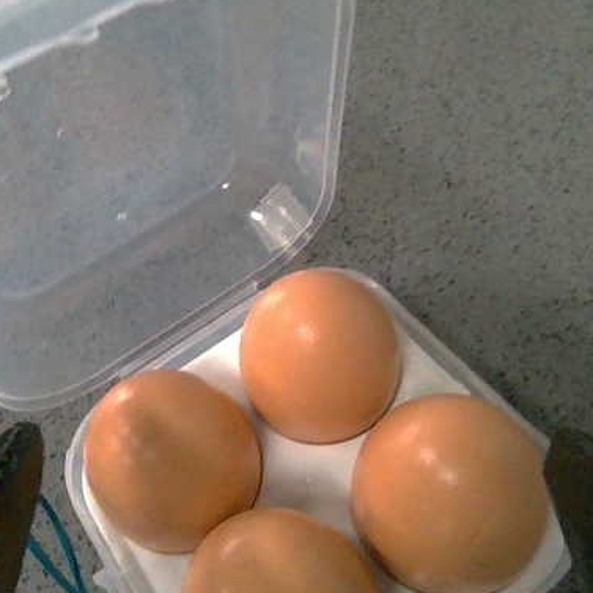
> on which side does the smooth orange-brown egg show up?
left
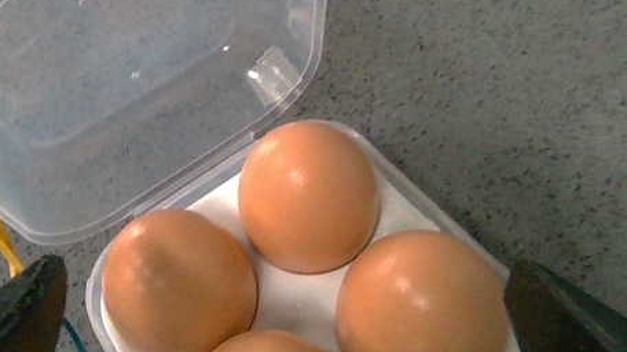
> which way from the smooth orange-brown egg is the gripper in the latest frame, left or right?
right
